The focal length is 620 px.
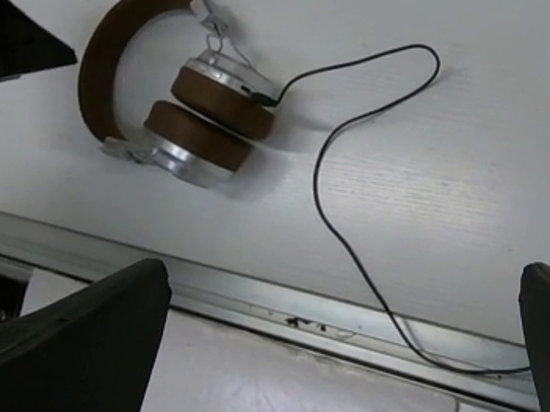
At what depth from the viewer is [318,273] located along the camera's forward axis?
47.4cm

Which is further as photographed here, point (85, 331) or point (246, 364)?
point (246, 364)

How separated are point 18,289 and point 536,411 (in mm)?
476

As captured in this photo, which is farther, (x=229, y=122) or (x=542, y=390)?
(x=229, y=122)

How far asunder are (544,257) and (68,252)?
0.427m

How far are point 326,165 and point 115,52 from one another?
0.809ft

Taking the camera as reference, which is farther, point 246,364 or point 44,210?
point 44,210

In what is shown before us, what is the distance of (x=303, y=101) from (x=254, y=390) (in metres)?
0.231

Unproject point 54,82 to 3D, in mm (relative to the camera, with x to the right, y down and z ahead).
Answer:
(-217, -123, 643)

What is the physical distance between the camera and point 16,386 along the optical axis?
0.302 feet

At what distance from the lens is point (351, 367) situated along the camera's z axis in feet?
1.461

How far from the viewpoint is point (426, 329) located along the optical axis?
1.403ft

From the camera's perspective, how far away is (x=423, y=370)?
424mm

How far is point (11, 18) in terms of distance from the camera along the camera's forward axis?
475 millimetres

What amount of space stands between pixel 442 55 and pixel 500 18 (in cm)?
5.0

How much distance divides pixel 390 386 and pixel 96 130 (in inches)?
13.36

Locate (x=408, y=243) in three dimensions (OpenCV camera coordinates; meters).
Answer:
(0.097, 0.028, 0.442)

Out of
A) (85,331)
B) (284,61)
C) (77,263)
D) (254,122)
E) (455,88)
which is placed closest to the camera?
(85,331)

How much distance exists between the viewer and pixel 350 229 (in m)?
0.466

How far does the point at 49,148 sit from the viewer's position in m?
0.634

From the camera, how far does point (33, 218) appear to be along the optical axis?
63.2cm

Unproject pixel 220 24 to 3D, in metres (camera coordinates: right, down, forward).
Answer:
(-0.046, -0.156, 0.538)

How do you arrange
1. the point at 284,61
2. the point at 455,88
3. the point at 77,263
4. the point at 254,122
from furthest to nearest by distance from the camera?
1. the point at 77,263
2. the point at 284,61
3. the point at 254,122
4. the point at 455,88
